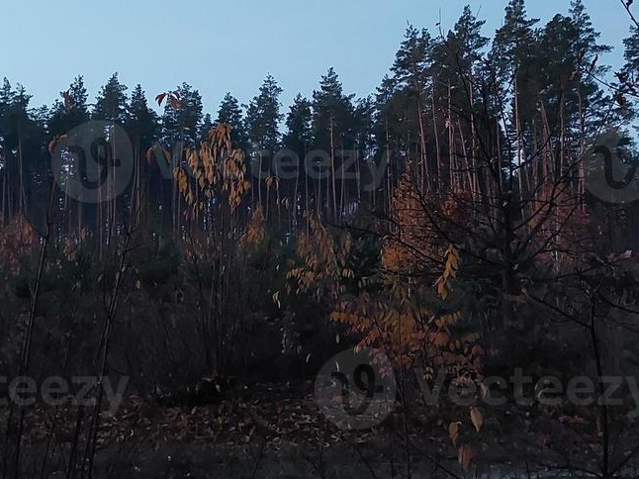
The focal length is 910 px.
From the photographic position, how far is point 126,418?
997 centimetres

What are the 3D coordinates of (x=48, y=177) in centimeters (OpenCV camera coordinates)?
(-134, -31, 453)

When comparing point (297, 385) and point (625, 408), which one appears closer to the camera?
point (625, 408)

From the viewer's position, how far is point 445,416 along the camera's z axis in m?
10.2

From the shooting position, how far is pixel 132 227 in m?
5.06

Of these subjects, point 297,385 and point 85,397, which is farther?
point 297,385

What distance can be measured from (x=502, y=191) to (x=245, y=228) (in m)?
5.09

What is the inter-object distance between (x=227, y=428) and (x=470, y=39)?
12.6 meters

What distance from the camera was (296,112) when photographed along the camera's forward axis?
52.1 meters

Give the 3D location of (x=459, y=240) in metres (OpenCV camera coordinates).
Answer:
(1.44, 0.01, 9.31)

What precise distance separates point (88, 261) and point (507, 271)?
994cm

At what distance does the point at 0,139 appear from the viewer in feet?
170

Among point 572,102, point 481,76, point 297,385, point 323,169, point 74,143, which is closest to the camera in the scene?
point 74,143

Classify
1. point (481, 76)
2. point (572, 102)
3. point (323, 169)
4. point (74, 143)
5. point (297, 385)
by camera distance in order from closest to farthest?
point (74, 143) → point (481, 76) → point (297, 385) → point (572, 102) → point (323, 169)

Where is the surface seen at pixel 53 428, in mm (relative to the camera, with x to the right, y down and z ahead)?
(-1522, 1077, 5307)

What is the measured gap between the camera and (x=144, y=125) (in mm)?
39817

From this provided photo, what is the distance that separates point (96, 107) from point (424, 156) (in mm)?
32833

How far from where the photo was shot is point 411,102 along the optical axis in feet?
111

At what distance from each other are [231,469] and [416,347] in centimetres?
211

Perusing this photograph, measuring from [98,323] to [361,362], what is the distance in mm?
3793

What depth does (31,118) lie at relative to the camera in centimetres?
5002

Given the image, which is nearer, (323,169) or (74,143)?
(74,143)

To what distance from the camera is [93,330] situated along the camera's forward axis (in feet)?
40.4
